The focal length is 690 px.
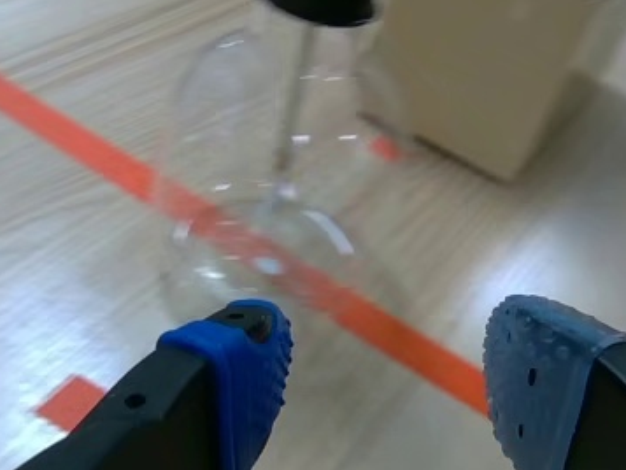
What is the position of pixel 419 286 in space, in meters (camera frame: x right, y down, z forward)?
(0.047, 0.023, 0.299)

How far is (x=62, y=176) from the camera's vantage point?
31.3cm

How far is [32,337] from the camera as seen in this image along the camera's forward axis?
246 millimetres

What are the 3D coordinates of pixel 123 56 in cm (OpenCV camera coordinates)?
(-10.5, -9.8, 39.6)

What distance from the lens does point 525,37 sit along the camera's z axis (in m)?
0.322

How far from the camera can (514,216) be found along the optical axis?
34.8cm

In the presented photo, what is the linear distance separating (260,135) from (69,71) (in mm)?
198

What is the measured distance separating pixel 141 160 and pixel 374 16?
155 millimetres

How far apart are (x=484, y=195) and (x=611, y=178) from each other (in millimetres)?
89

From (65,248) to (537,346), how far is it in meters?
0.210

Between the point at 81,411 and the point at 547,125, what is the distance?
0.892 ft

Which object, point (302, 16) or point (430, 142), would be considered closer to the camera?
point (302, 16)

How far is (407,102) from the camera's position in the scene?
0.373 meters

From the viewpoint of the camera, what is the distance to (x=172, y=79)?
0.388m

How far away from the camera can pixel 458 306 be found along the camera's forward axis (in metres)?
0.294

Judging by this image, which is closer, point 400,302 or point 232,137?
point 232,137

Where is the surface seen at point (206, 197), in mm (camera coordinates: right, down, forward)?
(-35, -12, 230)

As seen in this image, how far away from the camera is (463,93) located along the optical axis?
352mm

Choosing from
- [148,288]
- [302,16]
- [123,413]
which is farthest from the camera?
[148,288]

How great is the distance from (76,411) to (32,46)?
240 millimetres

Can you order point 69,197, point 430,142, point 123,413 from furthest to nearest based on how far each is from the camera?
point 430,142 → point 69,197 → point 123,413

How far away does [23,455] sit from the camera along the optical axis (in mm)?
212

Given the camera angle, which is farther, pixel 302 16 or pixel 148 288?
pixel 148 288
